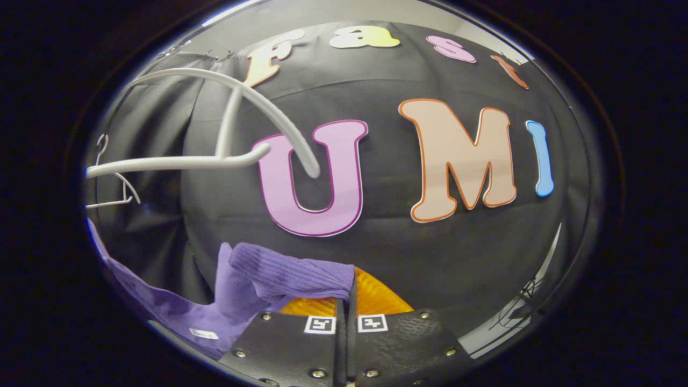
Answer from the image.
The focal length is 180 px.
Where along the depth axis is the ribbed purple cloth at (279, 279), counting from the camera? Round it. Around 10 centimeters.
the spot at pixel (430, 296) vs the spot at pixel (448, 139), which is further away The spot at pixel (430, 296) is more distant.
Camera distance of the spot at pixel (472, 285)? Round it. I'd estimate 34 centimeters.
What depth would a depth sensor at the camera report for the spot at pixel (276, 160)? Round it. Depth: 38 centimeters.
